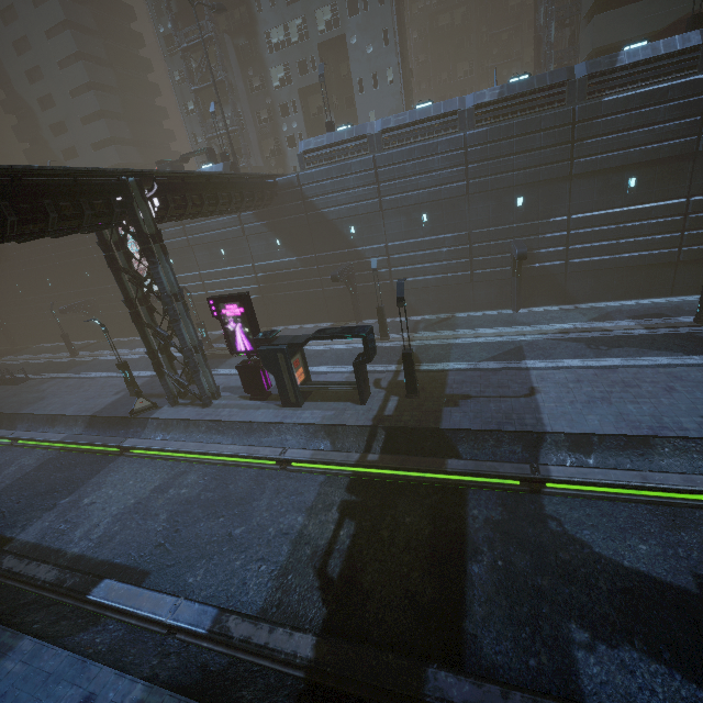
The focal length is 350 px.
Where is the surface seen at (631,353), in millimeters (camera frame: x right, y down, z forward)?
(13756, 81, 17297)

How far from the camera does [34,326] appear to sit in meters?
43.8

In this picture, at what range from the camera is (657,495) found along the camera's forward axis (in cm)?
1099

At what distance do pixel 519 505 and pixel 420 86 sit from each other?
62.3 m

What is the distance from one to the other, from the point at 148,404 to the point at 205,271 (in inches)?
609

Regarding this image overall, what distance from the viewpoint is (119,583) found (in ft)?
36.1

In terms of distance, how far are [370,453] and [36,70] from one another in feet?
215

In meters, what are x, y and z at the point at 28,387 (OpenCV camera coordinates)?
(-27.32, 3.02, 29.69)

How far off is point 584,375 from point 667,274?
12478mm

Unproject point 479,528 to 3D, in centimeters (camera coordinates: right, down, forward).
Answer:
(411, 570, 1129)

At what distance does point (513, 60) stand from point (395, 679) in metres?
66.0

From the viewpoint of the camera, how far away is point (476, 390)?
1673 cm

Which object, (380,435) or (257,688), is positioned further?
(380,435)

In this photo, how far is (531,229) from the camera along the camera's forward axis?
23.3m

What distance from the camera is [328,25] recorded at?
33750 mm

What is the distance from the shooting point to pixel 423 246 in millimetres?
25797

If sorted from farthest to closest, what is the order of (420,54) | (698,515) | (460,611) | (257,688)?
1. (420,54)
2. (698,515)
3. (460,611)
4. (257,688)

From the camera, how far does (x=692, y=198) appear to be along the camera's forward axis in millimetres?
20250

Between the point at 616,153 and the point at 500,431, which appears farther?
the point at 616,153

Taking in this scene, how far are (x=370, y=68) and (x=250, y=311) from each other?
30953mm

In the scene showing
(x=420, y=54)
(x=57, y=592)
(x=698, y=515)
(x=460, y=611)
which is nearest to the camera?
(x=460, y=611)

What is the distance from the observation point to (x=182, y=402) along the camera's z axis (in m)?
21.4

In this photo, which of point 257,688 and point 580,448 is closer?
point 257,688
